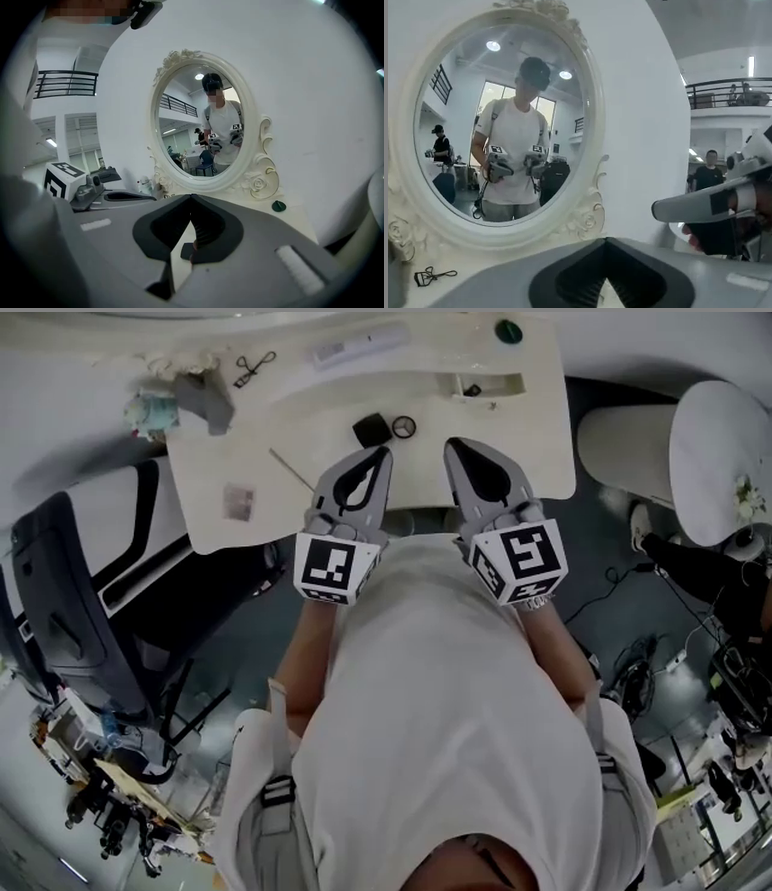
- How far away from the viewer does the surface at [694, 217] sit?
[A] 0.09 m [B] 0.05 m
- A
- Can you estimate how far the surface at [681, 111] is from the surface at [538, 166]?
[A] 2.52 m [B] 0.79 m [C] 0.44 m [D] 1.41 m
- D
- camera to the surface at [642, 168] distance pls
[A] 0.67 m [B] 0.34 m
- A
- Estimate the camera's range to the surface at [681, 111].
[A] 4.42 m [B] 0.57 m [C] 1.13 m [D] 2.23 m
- C
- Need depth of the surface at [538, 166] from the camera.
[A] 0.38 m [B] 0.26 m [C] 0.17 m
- A
